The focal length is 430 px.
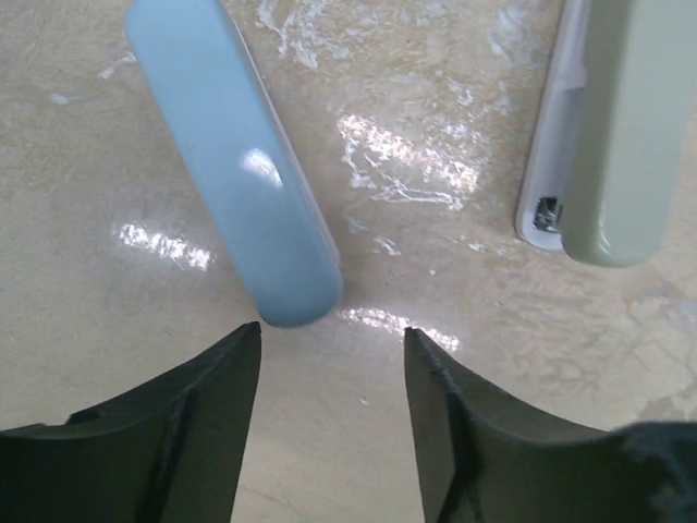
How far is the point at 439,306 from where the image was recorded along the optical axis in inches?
7.48

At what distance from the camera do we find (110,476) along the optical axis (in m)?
0.055

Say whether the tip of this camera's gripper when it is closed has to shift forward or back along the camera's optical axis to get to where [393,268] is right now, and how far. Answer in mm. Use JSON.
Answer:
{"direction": "forward", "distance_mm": 34}

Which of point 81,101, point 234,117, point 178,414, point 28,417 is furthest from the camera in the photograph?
point 28,417

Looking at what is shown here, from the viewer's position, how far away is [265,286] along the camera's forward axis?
0.128 meters

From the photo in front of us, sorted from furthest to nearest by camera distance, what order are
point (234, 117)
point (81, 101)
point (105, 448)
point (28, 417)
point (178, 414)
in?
point (28, 417) > point (81, 101) > point (234, 117) > point (178, 414) > point (105, 448)

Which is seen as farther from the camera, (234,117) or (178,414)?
(234,117)

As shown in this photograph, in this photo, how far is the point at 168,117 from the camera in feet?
0.366

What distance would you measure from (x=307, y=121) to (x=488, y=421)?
5.04 inches

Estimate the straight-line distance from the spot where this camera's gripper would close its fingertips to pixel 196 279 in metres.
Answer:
0.064

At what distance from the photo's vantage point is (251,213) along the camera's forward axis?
0.396 feet

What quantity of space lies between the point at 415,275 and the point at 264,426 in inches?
3.87

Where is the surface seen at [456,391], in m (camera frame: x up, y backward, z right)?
(-0.026, -0.087, 0.021)

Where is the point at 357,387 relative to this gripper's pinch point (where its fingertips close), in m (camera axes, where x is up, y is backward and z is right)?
(-0.032, -0.048, 0.009)

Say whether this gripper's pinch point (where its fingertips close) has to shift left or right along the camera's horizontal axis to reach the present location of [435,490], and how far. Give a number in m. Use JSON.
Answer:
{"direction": "right", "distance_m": 0.026}

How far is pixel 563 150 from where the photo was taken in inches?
6.62

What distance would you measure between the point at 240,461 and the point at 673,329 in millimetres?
214

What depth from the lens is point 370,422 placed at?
0.202 metres

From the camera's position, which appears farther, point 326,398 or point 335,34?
point 326,398

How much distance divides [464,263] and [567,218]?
0.163 feet

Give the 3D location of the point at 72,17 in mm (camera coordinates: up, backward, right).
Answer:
(83, -141, -95)

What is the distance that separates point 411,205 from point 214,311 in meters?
0.093

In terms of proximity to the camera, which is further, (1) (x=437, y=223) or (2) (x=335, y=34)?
(1) (x=437, y=223)

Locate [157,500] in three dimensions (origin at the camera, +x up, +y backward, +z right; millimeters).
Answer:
(-38, -68, -32)

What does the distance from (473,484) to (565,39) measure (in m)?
0.168

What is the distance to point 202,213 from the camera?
0.541 ft

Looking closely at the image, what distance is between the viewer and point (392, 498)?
217 mm
